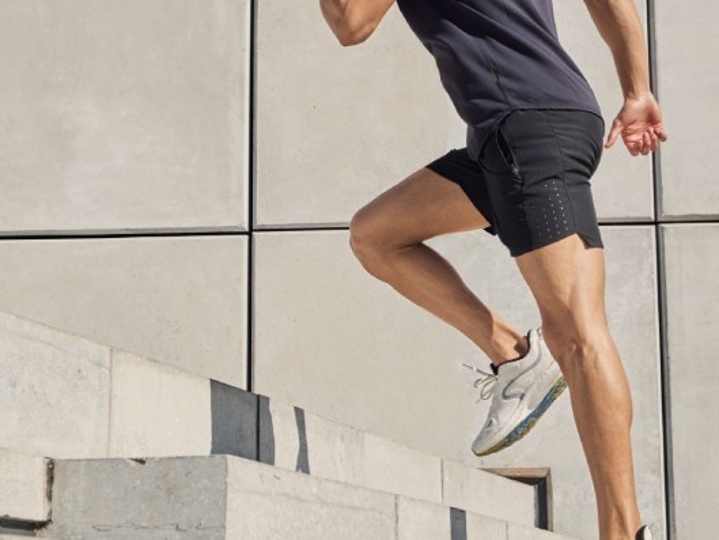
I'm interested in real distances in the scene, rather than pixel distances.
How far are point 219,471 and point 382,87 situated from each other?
3.77 metres

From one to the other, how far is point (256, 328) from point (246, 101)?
2.99 ft

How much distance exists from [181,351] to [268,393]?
0.38 m

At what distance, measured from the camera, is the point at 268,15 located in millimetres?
6538

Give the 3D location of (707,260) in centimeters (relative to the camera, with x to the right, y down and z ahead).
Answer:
(130, -4, 616)

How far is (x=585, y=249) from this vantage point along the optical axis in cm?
353

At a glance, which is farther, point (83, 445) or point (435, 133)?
point (435, 133)

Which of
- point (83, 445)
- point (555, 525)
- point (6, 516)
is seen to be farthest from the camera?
point (555, 525)

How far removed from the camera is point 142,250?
21.2ft

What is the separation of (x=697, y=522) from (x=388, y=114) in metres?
1.95

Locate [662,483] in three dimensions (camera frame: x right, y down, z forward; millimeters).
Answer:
(1115, 785, 6065)

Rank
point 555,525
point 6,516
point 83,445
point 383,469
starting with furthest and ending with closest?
point 555,525 → point 383,469 → point 83,445 → point 6,516

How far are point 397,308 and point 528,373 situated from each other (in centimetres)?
229

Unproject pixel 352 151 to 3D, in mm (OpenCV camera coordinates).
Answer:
(-27, -467, 6434)

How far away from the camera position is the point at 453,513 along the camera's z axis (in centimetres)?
389

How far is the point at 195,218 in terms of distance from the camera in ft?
21.1

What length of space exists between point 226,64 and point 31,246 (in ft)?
3.51

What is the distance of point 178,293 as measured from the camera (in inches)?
252

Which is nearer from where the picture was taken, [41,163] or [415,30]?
[415,30]

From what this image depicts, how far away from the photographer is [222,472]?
288 cm

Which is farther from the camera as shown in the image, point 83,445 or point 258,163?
point 258,163

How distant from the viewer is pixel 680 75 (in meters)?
6.29

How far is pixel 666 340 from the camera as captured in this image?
20.2 feet
